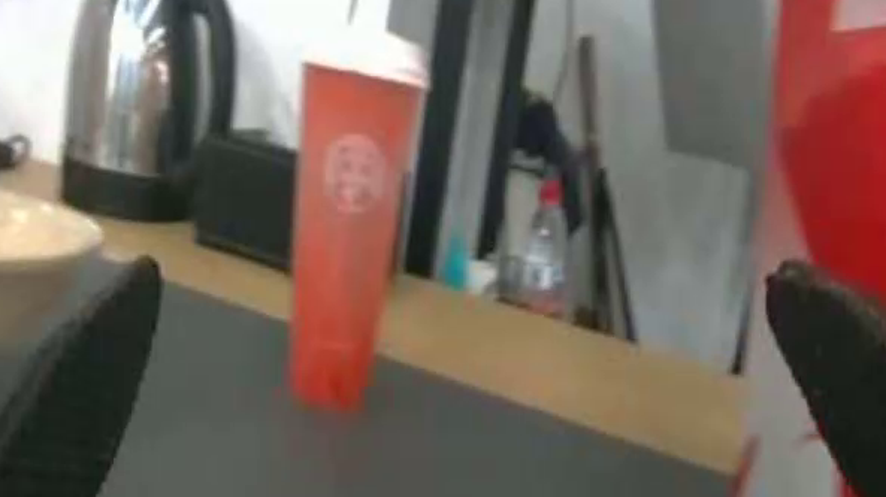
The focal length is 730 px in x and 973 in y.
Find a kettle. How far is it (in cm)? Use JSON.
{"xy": [139, 105], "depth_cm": 81.3}
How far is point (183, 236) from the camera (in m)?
0.822
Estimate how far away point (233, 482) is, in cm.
39.4
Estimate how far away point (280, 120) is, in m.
0.906
